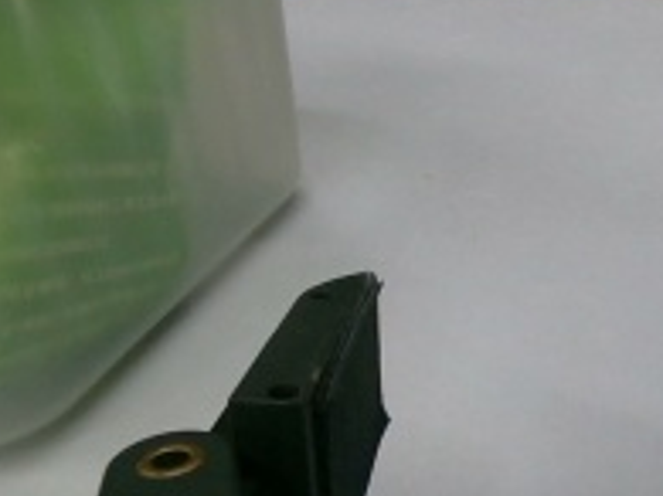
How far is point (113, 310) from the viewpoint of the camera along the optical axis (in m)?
0.182

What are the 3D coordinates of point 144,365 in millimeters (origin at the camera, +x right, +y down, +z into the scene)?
(-45, 29, 193)

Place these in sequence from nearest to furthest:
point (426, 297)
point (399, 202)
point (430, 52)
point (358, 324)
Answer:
1. point (358, 324)
2. point (426, 297)
3. point (399, 202)
4. point (430, 52)

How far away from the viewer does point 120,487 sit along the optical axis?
0.071m

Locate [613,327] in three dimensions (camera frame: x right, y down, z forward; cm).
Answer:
(6.9, 1.9, 17.1)

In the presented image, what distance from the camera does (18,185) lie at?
15.2 centimetres

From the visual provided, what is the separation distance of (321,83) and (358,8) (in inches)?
3.45

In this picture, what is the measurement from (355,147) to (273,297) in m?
0.080

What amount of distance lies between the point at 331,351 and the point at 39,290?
96 millimetres

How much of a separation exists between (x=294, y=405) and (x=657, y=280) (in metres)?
0.140

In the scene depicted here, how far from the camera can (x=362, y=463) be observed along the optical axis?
3.61 inches

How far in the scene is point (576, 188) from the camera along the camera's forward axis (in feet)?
0.731

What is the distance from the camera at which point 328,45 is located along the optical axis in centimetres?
34.6

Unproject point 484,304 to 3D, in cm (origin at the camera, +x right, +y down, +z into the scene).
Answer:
(3.9, 1.4, 18.7)

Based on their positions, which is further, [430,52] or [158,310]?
[430,52]

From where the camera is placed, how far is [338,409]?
8.1 cm

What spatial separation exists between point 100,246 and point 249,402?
0.350 ft

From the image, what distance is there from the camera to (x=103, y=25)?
16.0cm

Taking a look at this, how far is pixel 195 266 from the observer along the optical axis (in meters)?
0.204

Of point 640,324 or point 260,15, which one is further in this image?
point 260,15

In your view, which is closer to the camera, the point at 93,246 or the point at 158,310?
the point at 93,246

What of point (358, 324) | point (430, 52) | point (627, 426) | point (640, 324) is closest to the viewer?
point (358, 324)

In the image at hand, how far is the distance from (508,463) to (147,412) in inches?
3.32
